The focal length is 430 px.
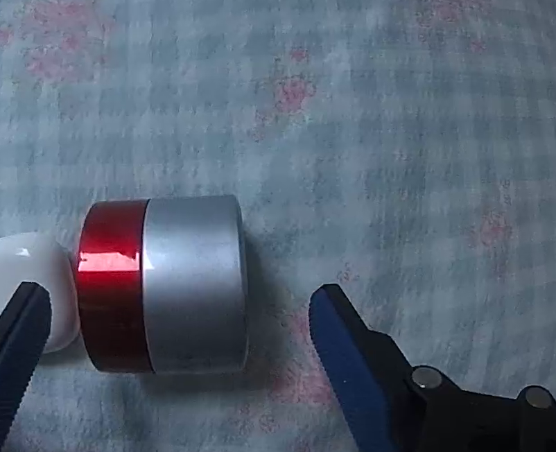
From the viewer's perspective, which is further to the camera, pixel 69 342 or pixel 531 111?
pixel 531 111

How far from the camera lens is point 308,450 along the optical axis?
147 mm

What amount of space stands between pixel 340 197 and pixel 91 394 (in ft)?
0.38

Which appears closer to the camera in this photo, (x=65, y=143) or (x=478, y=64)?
(x=65, y=143)

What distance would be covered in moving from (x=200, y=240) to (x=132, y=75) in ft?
0.24

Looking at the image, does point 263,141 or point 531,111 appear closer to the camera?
point 263,141

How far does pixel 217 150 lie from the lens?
142 mm

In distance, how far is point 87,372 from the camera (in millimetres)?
138

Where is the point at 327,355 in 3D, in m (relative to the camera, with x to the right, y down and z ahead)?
(0.014, 0.034, 0.108)

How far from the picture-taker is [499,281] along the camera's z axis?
158 millimetres

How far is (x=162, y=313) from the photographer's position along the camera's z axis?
9.7 centimetres

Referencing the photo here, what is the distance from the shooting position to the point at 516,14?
0.545ft

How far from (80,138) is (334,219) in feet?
0.31

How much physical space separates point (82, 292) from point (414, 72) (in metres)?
0.14

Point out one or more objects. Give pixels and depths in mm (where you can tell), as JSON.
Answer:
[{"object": "white earbud case", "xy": [2, 286]}, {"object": "red-and-silver jar", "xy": [165, 286], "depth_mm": 97}]

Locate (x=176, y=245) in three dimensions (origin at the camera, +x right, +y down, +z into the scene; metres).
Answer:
(-0.024, 0.005, 0.101)

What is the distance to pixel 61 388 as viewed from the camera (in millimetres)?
136

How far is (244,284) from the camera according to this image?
0.337ft
